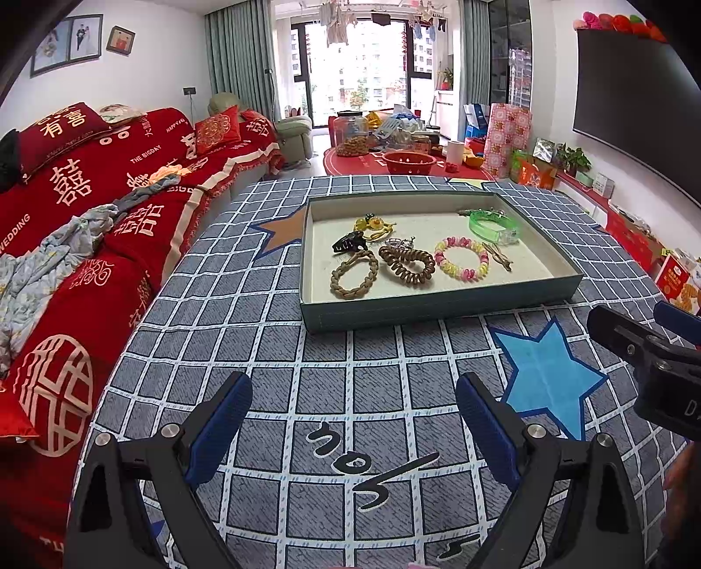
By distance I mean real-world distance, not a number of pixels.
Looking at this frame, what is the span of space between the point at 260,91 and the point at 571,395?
3599 millimetres

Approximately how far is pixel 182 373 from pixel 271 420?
0.097 meters

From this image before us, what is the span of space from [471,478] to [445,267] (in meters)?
0.199

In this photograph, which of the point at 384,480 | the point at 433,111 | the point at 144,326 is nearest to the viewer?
the point at 384,480

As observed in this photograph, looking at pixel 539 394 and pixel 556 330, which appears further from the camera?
pixel 556 330

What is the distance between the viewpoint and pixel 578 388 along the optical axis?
158mm

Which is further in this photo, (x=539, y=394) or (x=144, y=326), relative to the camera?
(x=144, y=326)

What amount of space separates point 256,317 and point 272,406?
0.091 metres

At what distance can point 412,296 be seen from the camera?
0.648ft

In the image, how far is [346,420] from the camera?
16.4 centimetres

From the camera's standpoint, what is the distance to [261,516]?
0.378 ft

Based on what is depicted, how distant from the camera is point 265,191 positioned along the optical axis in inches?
19.10

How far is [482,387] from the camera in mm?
91

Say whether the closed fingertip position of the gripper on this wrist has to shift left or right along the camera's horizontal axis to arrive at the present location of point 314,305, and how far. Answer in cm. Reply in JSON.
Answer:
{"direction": "left", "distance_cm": 2.8}

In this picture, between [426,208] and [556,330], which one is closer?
[556,330]

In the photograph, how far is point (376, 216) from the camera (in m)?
0.362

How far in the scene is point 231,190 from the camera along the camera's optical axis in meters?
1.312

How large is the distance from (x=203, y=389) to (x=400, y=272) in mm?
202

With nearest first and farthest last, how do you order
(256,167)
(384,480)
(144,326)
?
(384,480), (144,326), (256,167)

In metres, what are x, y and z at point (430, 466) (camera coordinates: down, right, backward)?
(0.101, 0.047, -0.137)

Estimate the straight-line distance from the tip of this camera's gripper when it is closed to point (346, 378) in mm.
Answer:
62

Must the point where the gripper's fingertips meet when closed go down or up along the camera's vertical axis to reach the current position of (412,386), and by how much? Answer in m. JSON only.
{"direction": "down", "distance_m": 0.026}

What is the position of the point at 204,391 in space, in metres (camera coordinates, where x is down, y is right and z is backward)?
(0.072, -0.117, -0.181)

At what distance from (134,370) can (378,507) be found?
0.791ft

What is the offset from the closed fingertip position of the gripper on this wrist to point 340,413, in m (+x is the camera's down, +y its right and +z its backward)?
(0.041, -0.008, -0.038)

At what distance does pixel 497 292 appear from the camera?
0.674 feet

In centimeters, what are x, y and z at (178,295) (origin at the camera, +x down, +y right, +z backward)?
(-0.5, -20.4, -26.8)
